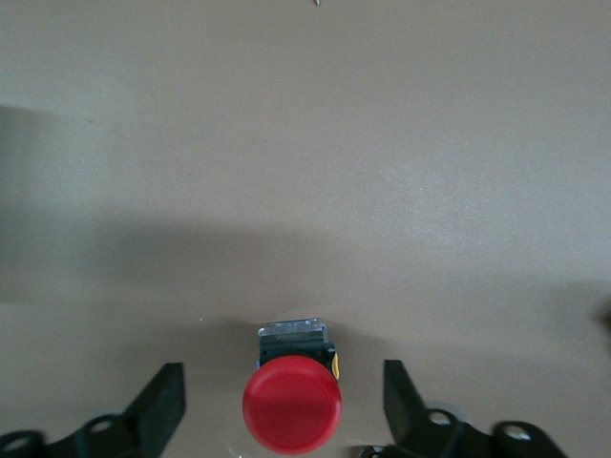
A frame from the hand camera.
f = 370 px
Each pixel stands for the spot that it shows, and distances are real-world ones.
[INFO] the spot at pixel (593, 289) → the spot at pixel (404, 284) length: 0.115m
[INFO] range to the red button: 0.138m
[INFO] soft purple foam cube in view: No
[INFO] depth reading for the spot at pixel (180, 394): 0.150m
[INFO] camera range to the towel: Not found
